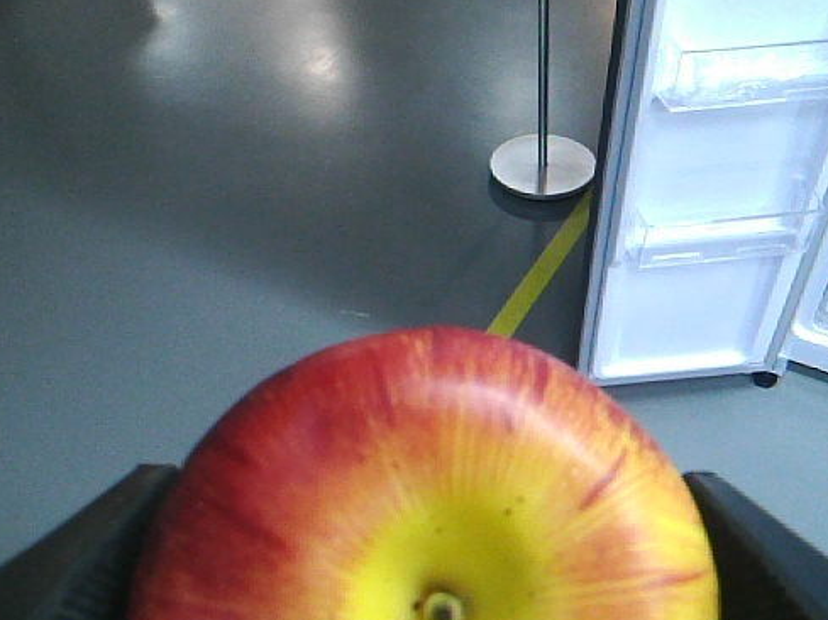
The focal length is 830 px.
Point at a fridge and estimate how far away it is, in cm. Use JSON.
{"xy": [784, 177], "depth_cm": 125.1}
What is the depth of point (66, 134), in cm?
239.4
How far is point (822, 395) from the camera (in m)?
1.581
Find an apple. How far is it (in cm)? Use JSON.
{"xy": [427, 549], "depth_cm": 9.3}
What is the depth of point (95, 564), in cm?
8.9
